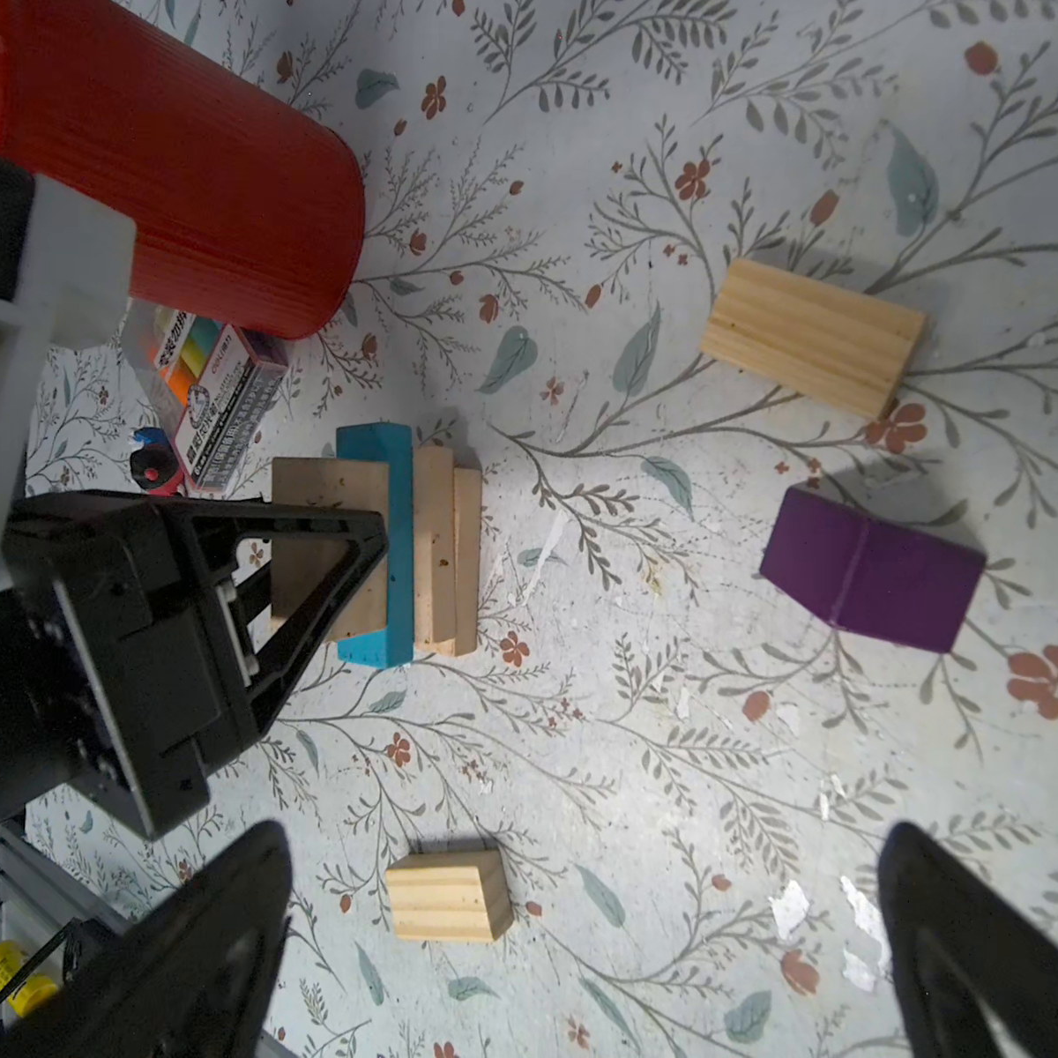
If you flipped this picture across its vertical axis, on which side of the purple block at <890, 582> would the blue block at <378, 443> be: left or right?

right

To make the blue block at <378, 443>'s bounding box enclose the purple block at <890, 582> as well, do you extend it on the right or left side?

right

